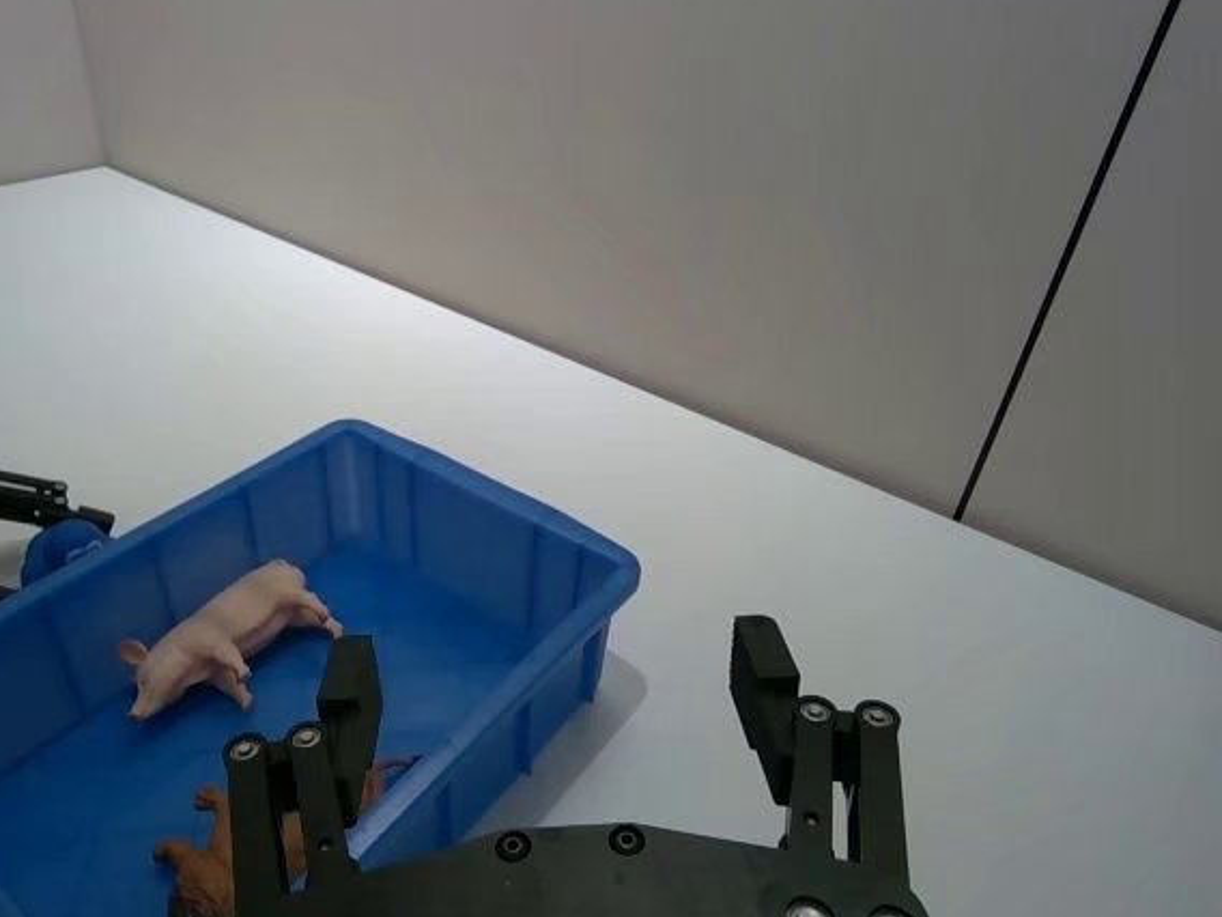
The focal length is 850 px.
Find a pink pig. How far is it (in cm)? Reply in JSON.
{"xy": [205, 646], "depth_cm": 35.5}
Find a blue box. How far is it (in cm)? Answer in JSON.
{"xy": [5, 786], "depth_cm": 32.5}
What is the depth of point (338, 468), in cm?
42.9
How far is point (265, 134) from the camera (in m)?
0.791
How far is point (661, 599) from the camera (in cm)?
43.7
